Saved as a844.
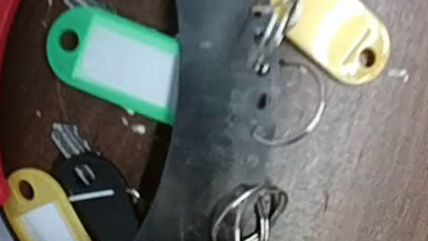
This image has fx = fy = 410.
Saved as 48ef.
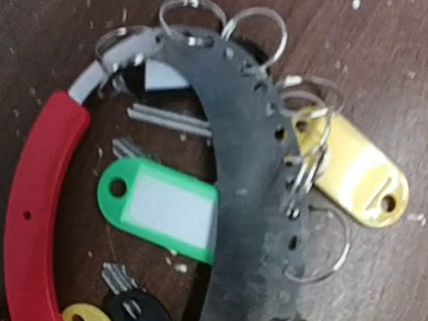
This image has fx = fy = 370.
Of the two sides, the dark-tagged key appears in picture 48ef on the left.
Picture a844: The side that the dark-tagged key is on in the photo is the left.
